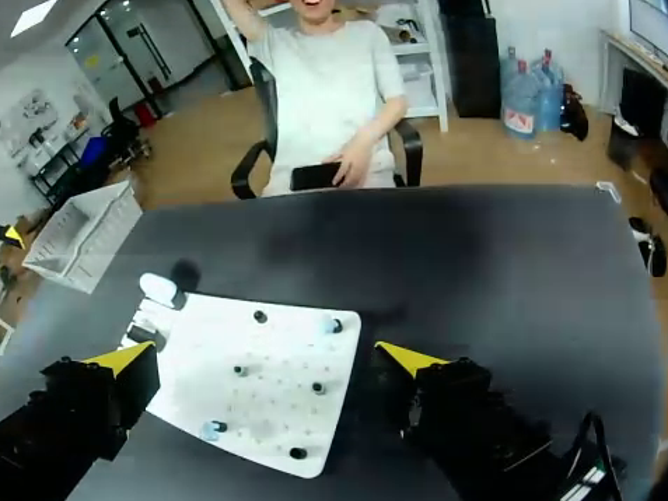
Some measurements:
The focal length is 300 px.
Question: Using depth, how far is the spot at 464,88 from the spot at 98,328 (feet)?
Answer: Somewhere around 7 feet.

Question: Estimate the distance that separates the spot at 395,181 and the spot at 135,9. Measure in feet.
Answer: I get 15 feet.

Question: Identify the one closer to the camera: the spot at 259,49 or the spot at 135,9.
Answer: The spot at 259,49 is nearer.

